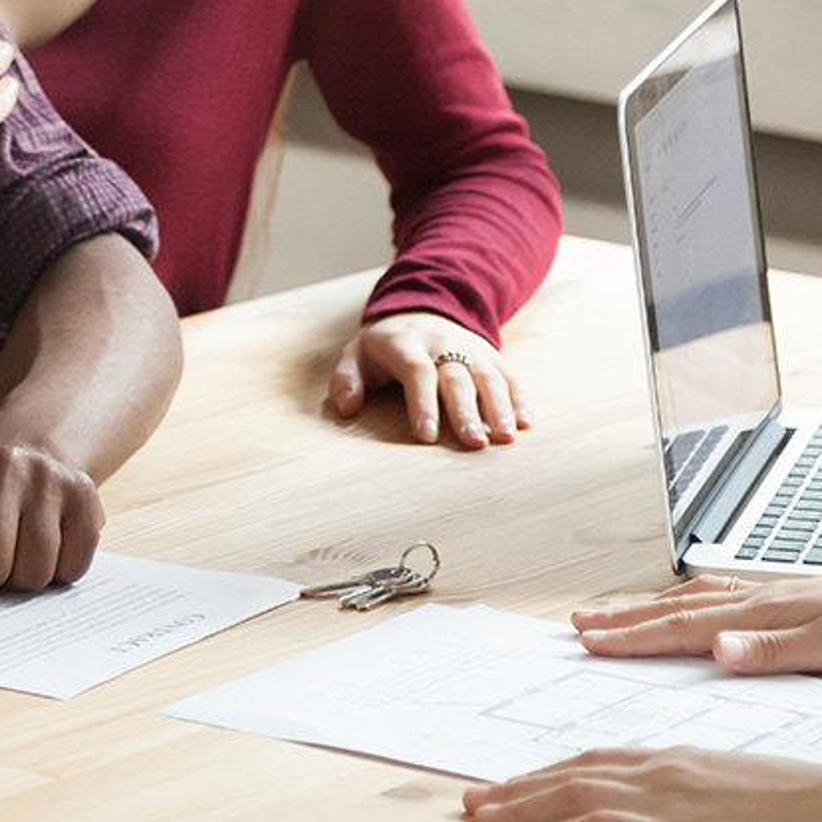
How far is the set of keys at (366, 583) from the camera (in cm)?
284.4
